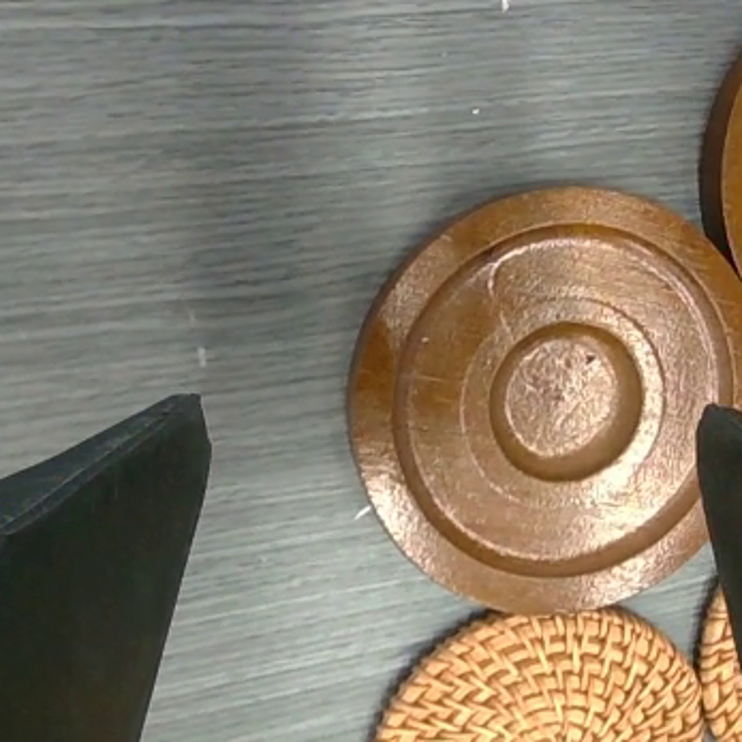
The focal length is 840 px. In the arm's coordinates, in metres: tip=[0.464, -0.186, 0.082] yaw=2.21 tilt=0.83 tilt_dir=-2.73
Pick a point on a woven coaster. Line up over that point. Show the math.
Woven coaster: at (539, 723)
Where the gripper would land: (401, 376)
Error right in the image ≈ 0.039 m
Error up in the image ≈ -0.096 m
Image right, in the arm's axes = (cos(yaw), sin(yaw)) = (cos(2.21), sin(2.21)) = (-0.597, 0.803)
Image up, in the arm's axes = (-sin(yaw), cos(yaw)) = (-0.803, -0.597)
Move = error right × image right + error up × image up = 0.039 × (-0.597, 0.803) + (-0.096) × (-0.803, -0.597) = (0.054, 0.089) m
New position = tip + move = (0.464, -0.186) + (0.054, 0.089) = (0.518, -0.097) m
Distance to move = √(0.054² + 0.089²) = 0.104 m
Lined up to begin with (within 0.02 m)? 0.104 ≥ 0.02, so no
